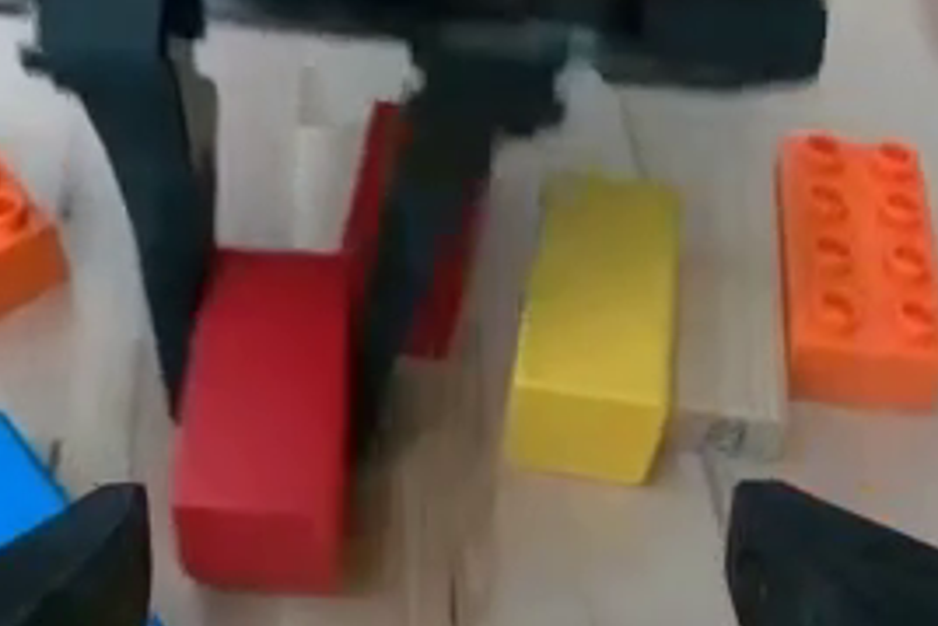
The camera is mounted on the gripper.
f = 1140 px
If the arm slides the red block at pixel (x=271, y=347) to the left in the image, does that move it toward or away from the orange block at pixel (x=862, y=274)?
a) toward
b) away from
-> b
If a gradient fades the image to black at its bottom edge, which of the yellow block at pixel (x=589, y=386) or the orange block at pixel (x=862, y=274) would be dimmed more?
a) the orange block
b) the yellow block
-> b
Sweeping a sheet leftward across the whole view, which ends up covered first: the orange block at pixel (x=862, y=274) or the yellow block at pixel (x=589, y=386)?
a) the yellow block
b) the orange block
-> b
Which direction, left or right in the image, do you nudge the red block at pixel (x=271, y=347) to move it farther from the yellow block at pixel (x=589, y=386)?
a) right
b) left
-> b
